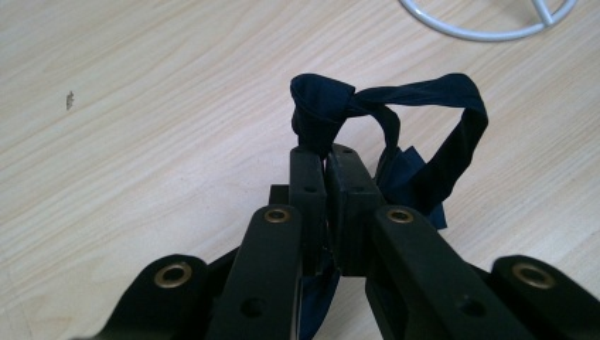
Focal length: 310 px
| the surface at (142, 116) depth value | 21.8 centimeters |
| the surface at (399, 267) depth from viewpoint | 6.2 centimeters |
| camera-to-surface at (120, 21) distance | 25.0 centimeters |
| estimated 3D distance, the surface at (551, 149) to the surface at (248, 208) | 19.0 centimeters |
